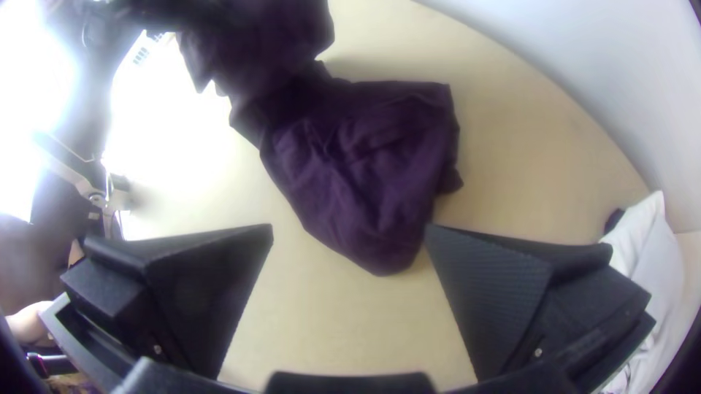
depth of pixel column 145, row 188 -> It's 39.8 centimetres away.
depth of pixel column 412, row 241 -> It's 24.9 centimetres away.
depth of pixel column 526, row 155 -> It's 27.4 centimetres away.
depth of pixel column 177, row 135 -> It's 40.3 centimetres away.
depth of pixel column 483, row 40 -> It's 32.1 centimetres away.
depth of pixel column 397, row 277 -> It's 27.6 centimetres away.
